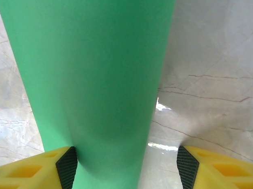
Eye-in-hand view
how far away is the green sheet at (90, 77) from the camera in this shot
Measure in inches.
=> Looks like 3.2 in.
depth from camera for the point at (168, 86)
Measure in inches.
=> Looks like 3.0 in.
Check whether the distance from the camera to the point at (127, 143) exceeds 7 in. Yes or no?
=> no
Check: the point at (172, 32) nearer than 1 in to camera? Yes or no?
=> no
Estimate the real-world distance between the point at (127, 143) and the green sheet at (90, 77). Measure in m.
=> That's roughly 0.046 m.
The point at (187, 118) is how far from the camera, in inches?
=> Close to 3.2 in.
